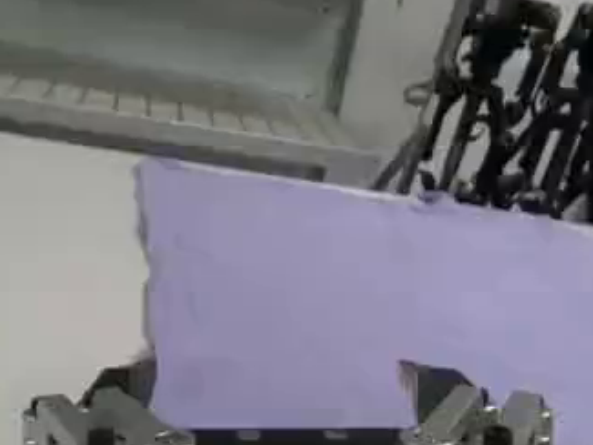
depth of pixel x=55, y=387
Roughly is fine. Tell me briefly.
Depth: 0.29 meters.
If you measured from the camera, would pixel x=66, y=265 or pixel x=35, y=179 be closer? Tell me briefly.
Pixel x=66, y=265.
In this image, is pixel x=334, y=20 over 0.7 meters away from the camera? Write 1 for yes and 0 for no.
1
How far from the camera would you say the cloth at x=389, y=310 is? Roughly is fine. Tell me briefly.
Roughly 0.46 meters.
